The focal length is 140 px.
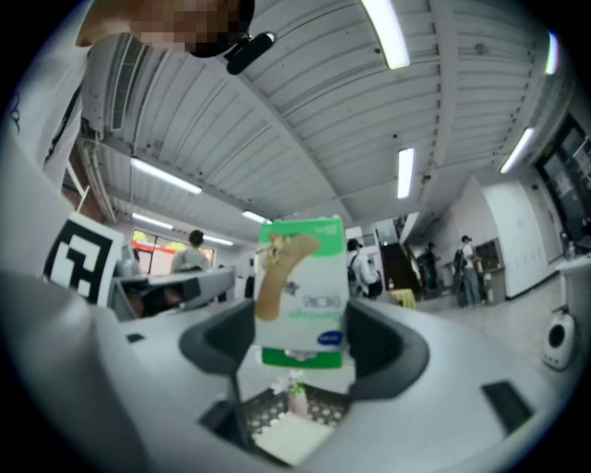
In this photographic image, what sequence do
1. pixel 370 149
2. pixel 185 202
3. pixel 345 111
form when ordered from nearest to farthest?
1. pixel 345 111
2. pixel 370 149
3. pixel 185 202

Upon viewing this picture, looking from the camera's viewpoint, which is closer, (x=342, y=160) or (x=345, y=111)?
(x=345, y=111)

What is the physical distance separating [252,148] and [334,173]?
4.816ft

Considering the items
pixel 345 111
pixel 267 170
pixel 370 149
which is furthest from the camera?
pixel 267 170

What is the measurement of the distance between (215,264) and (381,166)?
713.6 cm

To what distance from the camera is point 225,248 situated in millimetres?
6463

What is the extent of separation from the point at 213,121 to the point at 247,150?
2.076 ft

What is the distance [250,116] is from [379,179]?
251.4 centimetres

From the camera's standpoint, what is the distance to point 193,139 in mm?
1495

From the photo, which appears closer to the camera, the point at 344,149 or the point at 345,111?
the point at 345,111

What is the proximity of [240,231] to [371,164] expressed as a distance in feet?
14.940

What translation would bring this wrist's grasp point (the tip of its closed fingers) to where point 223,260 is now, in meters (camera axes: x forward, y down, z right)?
(6.117, 1.262, -3.701)

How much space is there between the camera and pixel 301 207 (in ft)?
11.602

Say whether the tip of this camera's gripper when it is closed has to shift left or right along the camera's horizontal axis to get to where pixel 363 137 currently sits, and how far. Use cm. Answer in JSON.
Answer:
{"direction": "right", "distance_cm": 93.0}

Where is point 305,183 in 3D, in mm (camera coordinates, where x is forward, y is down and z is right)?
(2666, -993, 126)

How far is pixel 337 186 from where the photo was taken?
8.971 feet

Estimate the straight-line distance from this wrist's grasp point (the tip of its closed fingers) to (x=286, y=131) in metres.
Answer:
1.788

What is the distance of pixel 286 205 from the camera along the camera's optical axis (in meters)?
3.442

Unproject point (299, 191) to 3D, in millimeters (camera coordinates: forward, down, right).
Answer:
(2913, -895, 18)

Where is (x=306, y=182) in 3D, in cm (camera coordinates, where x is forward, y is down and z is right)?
(263.6, -100.1, 14.3)

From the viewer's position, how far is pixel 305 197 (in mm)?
3113

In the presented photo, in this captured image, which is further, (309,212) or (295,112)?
(309,212)

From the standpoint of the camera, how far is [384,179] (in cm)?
246.3

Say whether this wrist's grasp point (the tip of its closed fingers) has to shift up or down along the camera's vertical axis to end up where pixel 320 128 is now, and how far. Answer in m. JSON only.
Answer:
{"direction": "up", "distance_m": 1.442}

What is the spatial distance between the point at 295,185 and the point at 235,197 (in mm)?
1450

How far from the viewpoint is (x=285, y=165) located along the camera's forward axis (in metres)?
2.220

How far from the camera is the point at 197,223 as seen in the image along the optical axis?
3.960m
